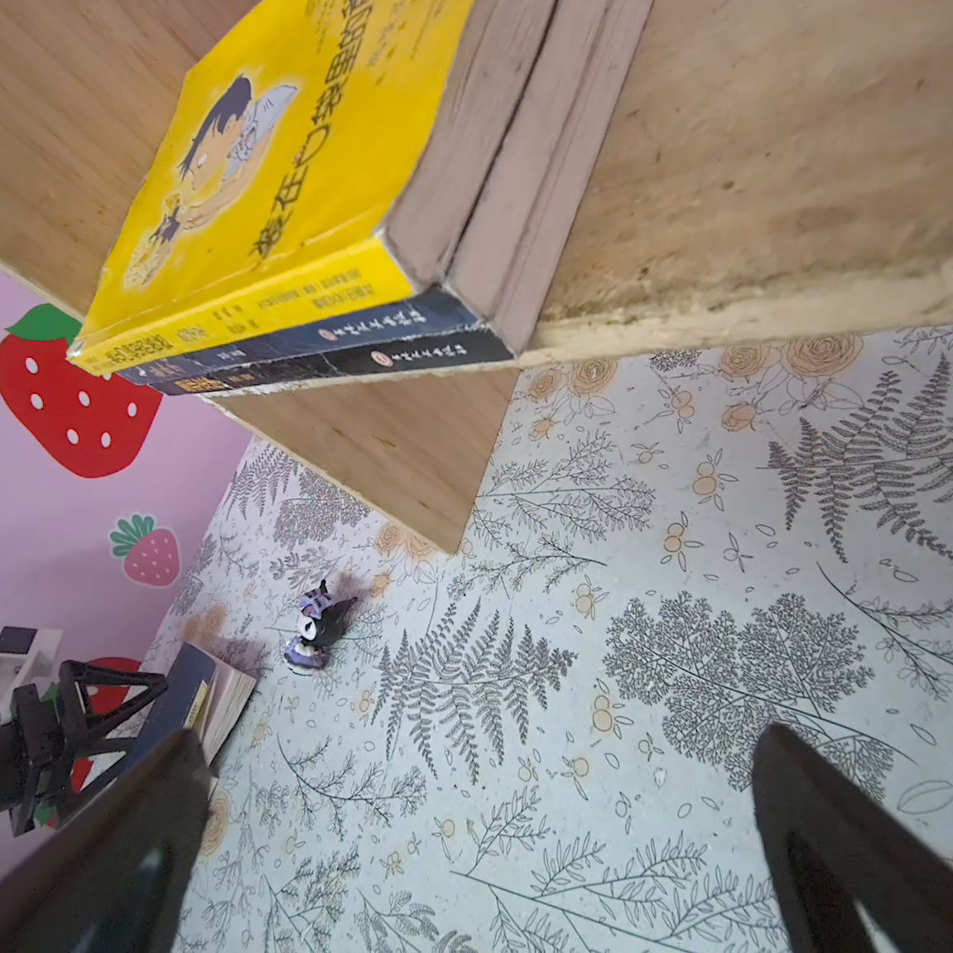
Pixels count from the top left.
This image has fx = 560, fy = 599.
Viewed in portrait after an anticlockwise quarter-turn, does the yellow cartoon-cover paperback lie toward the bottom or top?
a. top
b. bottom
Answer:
b. bottom
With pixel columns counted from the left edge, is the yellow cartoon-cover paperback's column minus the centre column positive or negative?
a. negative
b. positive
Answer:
a. negative
